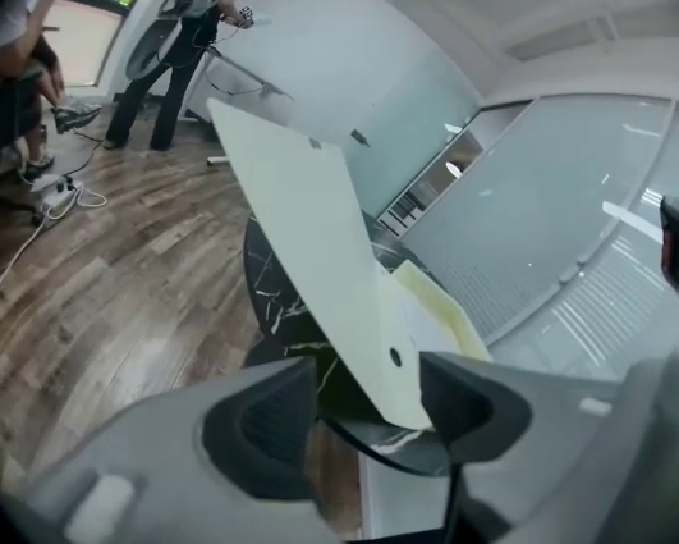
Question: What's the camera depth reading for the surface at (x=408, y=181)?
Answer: 6.2 feet

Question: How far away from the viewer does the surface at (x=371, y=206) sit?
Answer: 6.8 feet

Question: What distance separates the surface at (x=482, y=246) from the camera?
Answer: 2.5 feet

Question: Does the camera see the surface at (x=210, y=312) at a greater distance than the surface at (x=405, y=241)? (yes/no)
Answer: no

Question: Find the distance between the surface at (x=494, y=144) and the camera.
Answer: 3.1 feet

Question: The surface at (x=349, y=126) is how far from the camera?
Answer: 5.4 feet

